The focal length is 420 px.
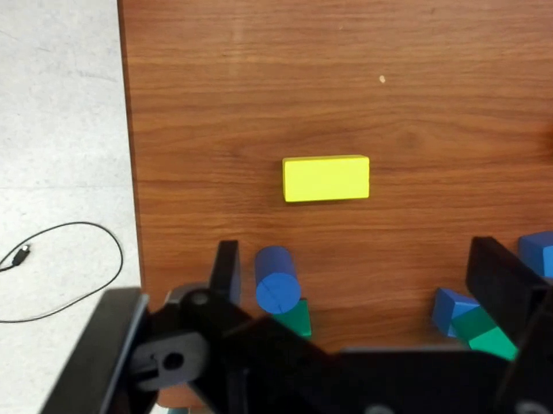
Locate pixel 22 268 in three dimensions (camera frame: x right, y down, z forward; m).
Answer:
(-0.670, 0.162, 1.130)

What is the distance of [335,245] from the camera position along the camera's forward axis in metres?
0.349

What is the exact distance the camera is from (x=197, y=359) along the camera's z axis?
0.378ft

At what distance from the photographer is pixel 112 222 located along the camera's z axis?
3.630 ft

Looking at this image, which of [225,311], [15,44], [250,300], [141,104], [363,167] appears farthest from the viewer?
[15,44]

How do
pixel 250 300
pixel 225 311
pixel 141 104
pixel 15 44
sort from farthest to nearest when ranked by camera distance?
pixel 15 44, pixel 250 300, pixel 141 104, pixel 225 311

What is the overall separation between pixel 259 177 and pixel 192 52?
0.106 metres

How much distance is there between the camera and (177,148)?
331mm

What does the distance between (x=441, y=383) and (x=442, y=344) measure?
0.315 metres

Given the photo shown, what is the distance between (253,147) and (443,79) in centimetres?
15.6

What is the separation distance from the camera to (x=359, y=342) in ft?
1.198

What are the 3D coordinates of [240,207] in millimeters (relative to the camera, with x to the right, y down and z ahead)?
(-29, 0, 341)

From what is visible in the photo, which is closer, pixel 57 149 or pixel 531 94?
pixel 531 94

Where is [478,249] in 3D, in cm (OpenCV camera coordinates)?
(7.3, 1.6, 15.1)

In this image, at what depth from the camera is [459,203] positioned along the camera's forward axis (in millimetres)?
343

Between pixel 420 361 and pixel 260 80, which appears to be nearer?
pixel 420 361

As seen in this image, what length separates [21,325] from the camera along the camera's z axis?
1.167 metres

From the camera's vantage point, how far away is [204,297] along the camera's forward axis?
0.374 ft

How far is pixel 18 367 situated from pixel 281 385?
4.569 feet

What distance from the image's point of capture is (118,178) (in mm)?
1080

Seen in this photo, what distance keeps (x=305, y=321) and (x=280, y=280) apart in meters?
0.050

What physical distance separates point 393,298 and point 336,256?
6.3cm
